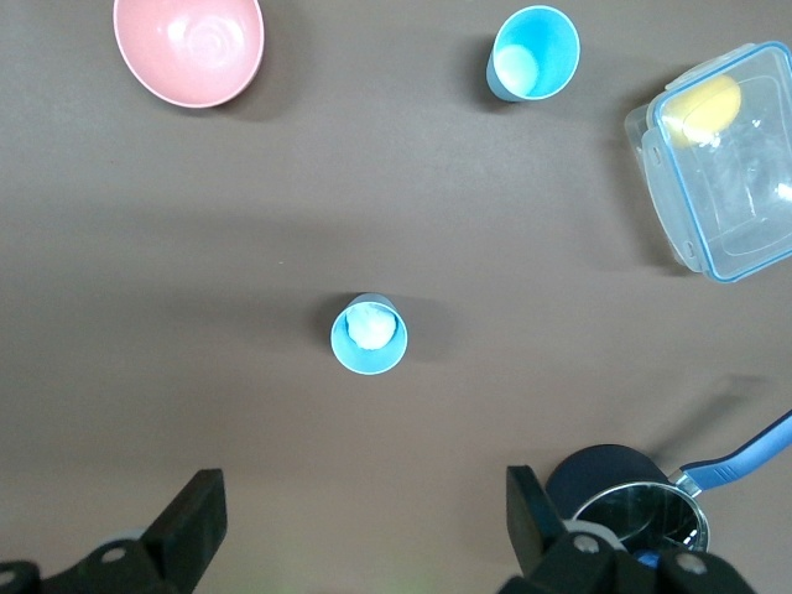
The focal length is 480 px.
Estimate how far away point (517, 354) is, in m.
0.569
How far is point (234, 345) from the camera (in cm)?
56.1
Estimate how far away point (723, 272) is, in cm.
47.8
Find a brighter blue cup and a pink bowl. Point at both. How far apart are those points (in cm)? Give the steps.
Brighter blue cup: at (535, 56), depth ≈ 47.8 cm
Pink bowl: at (193, 52), depth ≈ 46.9 cm
Gap in the image plane ≈ 34.0 cm
Depth gap = 47.8 − 46.9 = 0.9 cm
Straight-line distance = √(gap in the image plane² + depth gap²) = √(34.0² + 0.9²) = 34.0 cm
